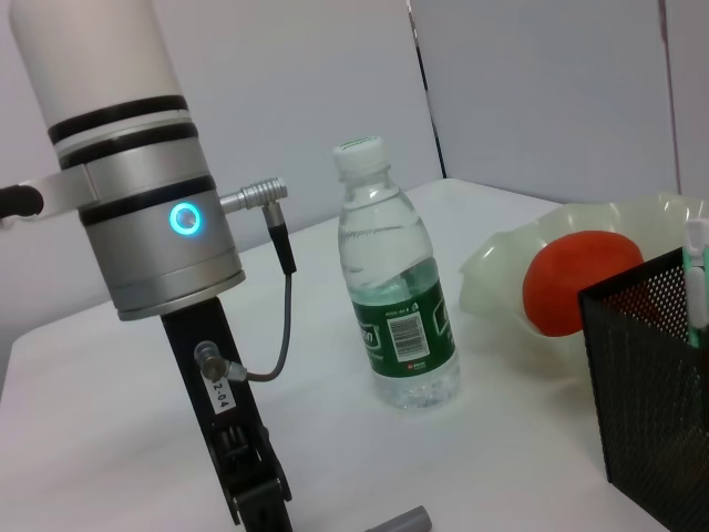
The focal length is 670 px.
(1) How big is the bottle along its longest side (inches)? Number only.
Solution: 7.0
(2) For the bottle, is its width over 4 inches? (yes/no)
Solution: no
(3) Depth estimate for the bottle, please. In inches, please. Number only.
Solution: 16.2
